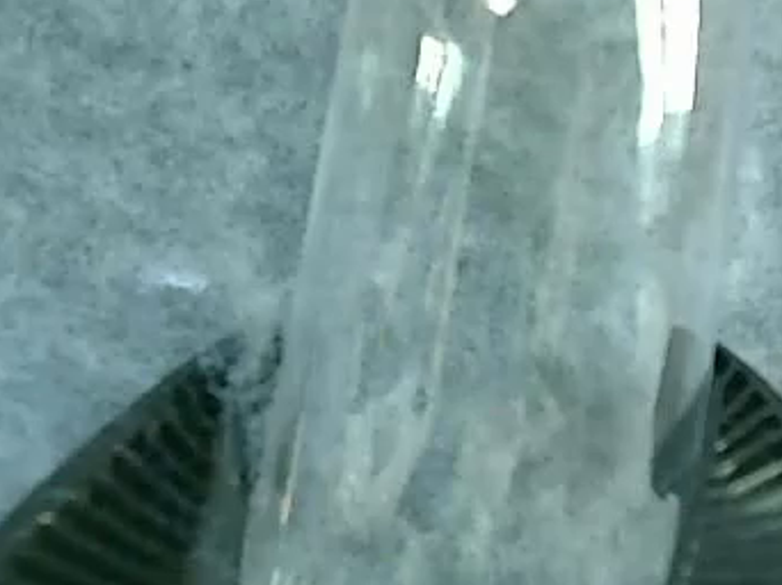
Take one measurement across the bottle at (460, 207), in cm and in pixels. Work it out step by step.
True size: about 5.2 cm
Edge pixels: (317, 180), (719, 258)
Size in the image = sqrt((719 - 317)^2 + (258 - 180)^2) = 409 px
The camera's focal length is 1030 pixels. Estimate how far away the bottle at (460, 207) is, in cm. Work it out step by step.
Depth = focal length * true size / size in the image = 1030 * 5.2 / 409 = 13.1 cm
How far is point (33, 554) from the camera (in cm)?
9.3
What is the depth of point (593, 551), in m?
0.126
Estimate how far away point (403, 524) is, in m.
0.129
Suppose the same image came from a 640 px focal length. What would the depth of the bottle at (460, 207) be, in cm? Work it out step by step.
Depth = focal length * true size / size in the image = 640 * 5.2 / 409 = 8.1 cm
